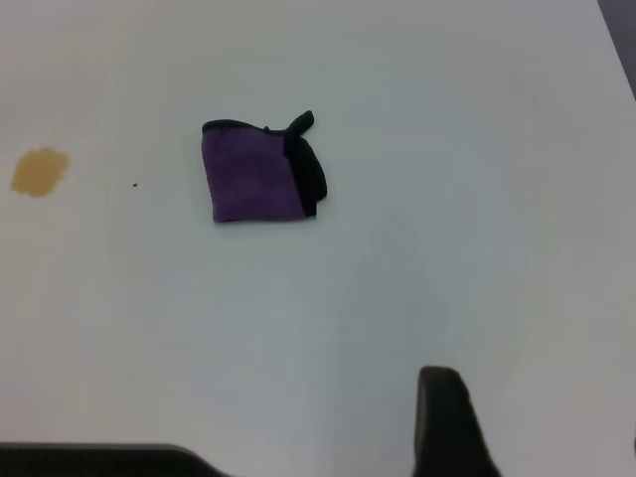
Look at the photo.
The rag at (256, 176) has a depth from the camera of 56.8 centimetres.
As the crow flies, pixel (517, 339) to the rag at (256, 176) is 27.1 centimetres.
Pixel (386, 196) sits 57.3 centimetres from the camera.
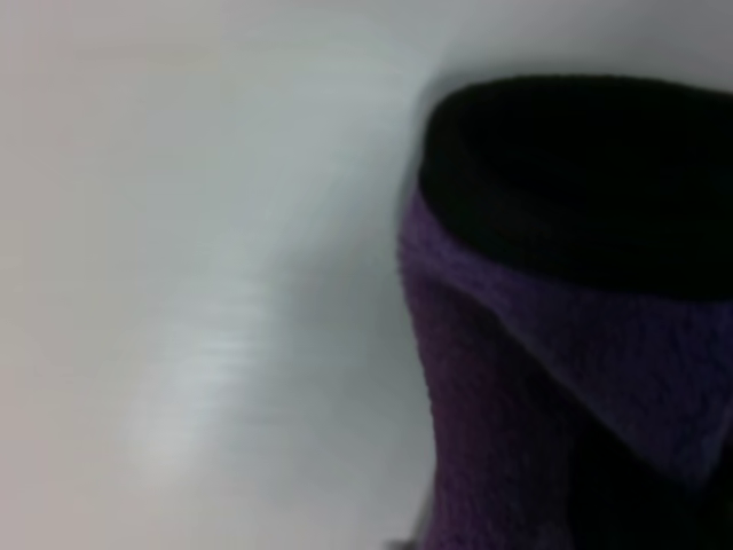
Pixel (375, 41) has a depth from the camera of 11.1 centimetres.
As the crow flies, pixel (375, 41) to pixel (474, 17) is 1.6 centimetres.
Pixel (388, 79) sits 11.4 centimetres from the camera.
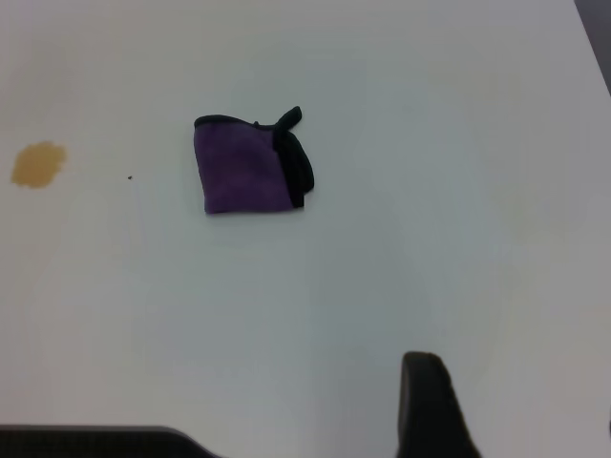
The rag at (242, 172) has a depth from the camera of 56.6 centimetres.
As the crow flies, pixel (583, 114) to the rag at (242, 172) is 36.7 centimetres.
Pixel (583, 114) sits 62.1 centimetres from the camera.
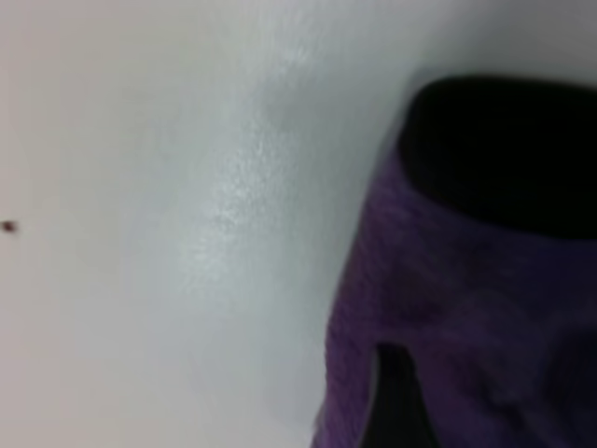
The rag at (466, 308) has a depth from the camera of 14.9 centimetres.
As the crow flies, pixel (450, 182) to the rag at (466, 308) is 3.5 centimetres.
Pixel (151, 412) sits 19.2 centimetres from the camera.
